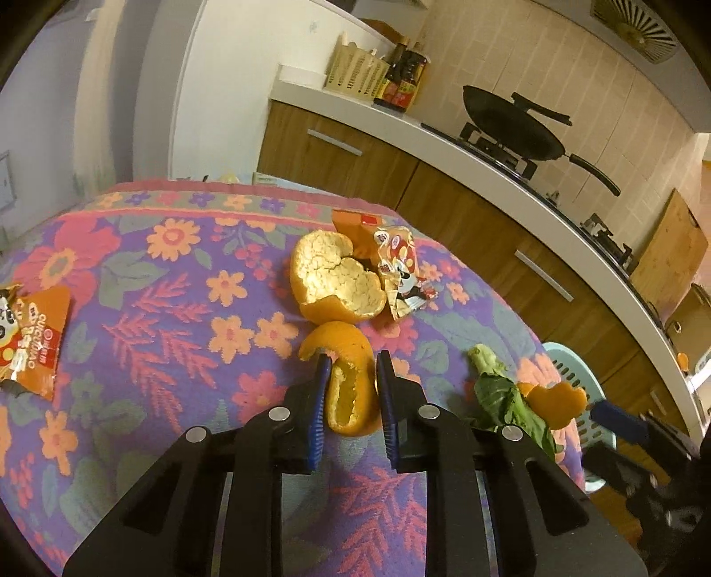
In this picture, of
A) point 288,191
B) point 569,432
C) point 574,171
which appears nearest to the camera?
point 569,432

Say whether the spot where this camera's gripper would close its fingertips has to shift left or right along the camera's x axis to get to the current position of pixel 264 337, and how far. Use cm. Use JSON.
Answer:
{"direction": "left", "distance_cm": 5.5}

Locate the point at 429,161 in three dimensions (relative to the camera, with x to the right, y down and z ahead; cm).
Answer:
(12.5, -22.6, 41.6)

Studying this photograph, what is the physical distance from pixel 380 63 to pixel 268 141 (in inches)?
15.81

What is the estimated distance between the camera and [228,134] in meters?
0.489

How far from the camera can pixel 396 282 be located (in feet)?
0.632

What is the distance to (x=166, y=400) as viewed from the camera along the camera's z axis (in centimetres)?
10.8

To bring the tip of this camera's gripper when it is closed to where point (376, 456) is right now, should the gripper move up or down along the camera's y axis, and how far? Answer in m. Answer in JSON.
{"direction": "down", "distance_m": 0.052}

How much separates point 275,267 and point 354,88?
0.663 meters

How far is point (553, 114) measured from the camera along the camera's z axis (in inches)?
16.70

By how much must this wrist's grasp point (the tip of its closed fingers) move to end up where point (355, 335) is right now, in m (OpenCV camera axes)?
(0.000, -0.015, -0.001)

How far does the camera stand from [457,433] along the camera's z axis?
0.068m

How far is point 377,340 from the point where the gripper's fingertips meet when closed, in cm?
5.7

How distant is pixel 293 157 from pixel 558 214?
58.0 cm

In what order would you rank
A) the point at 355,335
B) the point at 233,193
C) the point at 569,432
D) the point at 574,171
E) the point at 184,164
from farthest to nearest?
the point at 574,171 > the point at 184,164 > the point at 233,193 > the point at 569,432 > the point at 355,335

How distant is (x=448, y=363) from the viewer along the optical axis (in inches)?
7.53

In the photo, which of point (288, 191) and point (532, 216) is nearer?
point (288, 191)

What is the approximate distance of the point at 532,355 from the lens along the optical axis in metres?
0.230

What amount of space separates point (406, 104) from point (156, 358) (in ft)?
3.321

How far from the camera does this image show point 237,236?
0.212m

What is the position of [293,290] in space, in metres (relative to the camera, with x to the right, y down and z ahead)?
(-0.038, -0.002, 0.164)

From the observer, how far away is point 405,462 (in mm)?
65

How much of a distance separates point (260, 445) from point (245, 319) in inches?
4.31

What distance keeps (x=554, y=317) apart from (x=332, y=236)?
45.7 centimetres

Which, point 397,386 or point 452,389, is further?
point 452,389

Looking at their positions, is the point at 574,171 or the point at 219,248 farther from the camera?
the point at 574,171

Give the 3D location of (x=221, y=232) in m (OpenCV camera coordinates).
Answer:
(-0.115, -0.052, 0.209)
